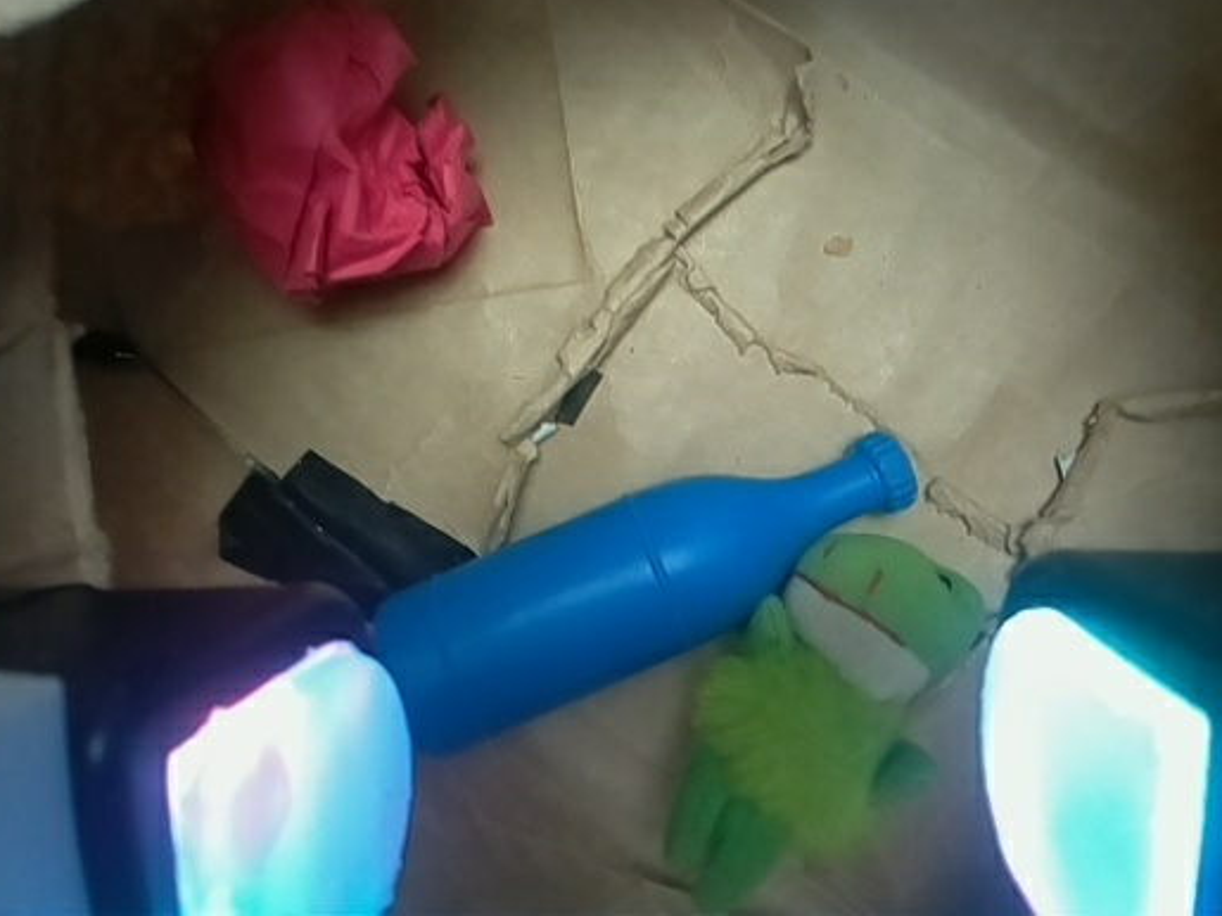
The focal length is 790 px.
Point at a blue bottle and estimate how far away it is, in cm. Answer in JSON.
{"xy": [622, 594], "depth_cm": 14.9}
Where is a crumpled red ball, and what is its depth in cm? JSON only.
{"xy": [338, 157], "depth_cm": 14.0}
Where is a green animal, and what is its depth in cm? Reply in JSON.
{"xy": [822, 713], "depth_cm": 14.2}
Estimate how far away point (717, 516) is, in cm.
15.4
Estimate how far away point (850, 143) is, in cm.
17.8
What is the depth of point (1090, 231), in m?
0.17
